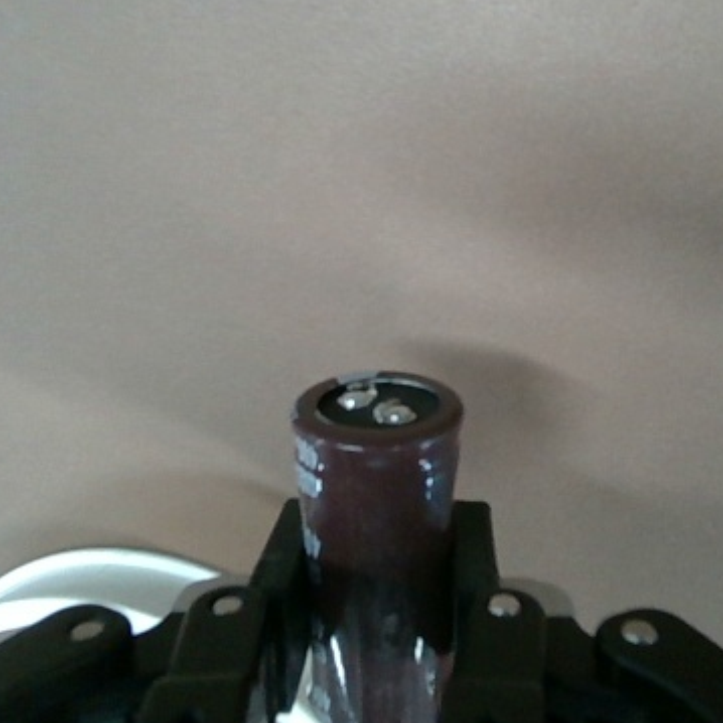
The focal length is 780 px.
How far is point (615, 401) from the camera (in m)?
0.172
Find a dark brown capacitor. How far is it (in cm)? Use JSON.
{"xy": [373, 544], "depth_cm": 12.8}
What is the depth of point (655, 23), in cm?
15.0
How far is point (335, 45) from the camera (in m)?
0.165
